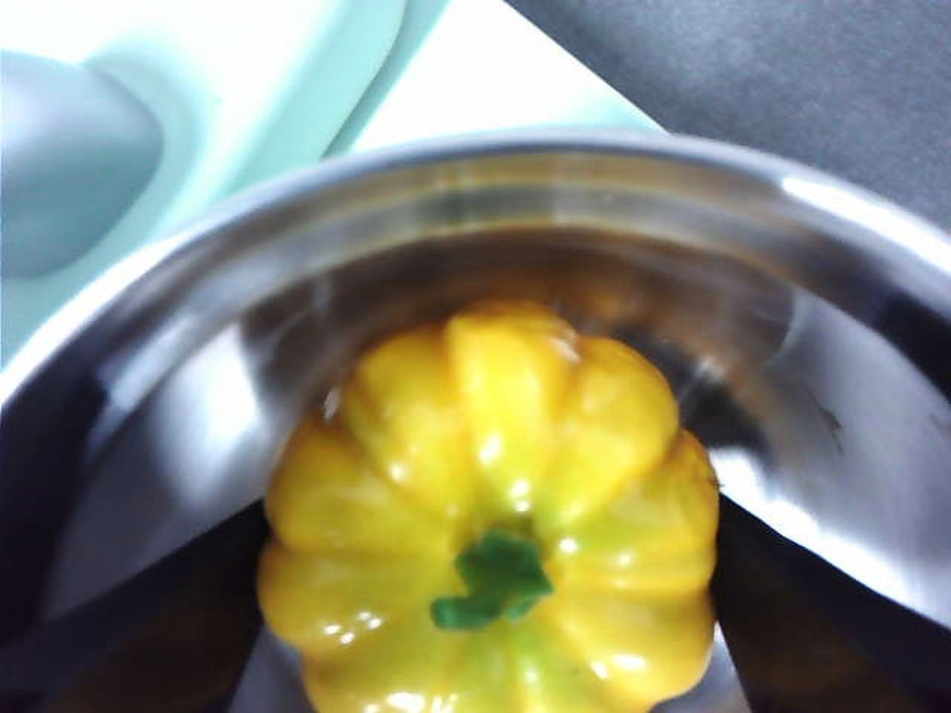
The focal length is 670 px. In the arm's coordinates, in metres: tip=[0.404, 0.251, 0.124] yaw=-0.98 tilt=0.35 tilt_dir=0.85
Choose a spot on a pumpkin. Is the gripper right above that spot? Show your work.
Pumpkin: pixel (491, 505)
Where the gripper would land: (492, 515)
Gap right in the image ~ 0.003 m
Gap up in the image ~ 0.009 m
Image right, in the arm's axes = (cos(yaw), sin(yaw)) = (cos(-0.98), sin(-0.98)) = (0.557, -0.830)
Image up, in the arm's axes = (-sin(yaw), cos(yaw)) = (0.830, 0.557)
Move = gap right * image right + gap up * image up = 0.003 * (0.557, -0.830) + 0.009 * (0.830, 0.557) = (0.009, 0.003) m
Target = tip + move = (0.404, 0.251) + (0.009, 0.003) = (0.413, 0.254) m
Length of the move = sqrt(0.009**2 + 0.003**2) = 0.009 m
Lined up (within 0.02 m)? 0.009 < 0.02, so yes
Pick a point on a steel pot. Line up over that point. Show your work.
Steel pot: pixel (448, 195)
Where the gripper would land: (492, 515)
Gap right in the image ~ -0.007 m
Gap up in the image ~ 0.056 m
Image right, in the arm's axes = (cos(yaw), sin(yaw)) = (cos(-0.98), sin(-0.98)) = (0.557, -0.830)
Image up, in the arm's axes = (-sin(yaw), cos(yaw)) = (0.830, 0.557)
Move = gap right * image right + gap up * image up = -0.007 * (0.557, -0.830) + 0.056 * (0.830, 0.557) = (0.043, 0.037) m
Target = tip + move = (0.404, 0.251) + (0.043, 0.037) = (0.447, 0.288) m
Length of the move = sqrt(0.043**2 + 0.037**2) = 0.057 m
Already lined up (within 0.02 m)? 0.057 >= 0.02, so no
